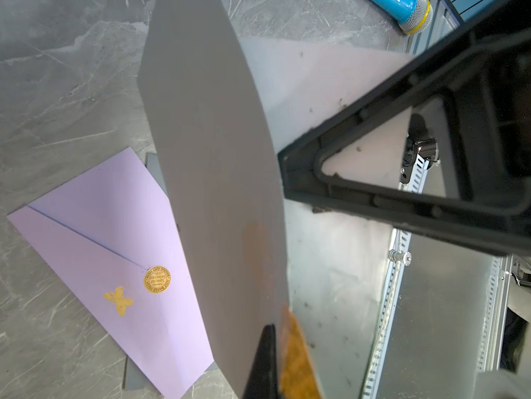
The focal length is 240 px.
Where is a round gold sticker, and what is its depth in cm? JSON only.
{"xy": [156, 279], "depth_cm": 24.6}
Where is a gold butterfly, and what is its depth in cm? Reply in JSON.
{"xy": [115, 296], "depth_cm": 23.1}
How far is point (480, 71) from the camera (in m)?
0.072
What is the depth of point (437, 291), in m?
0.490
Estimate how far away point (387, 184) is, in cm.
8.3
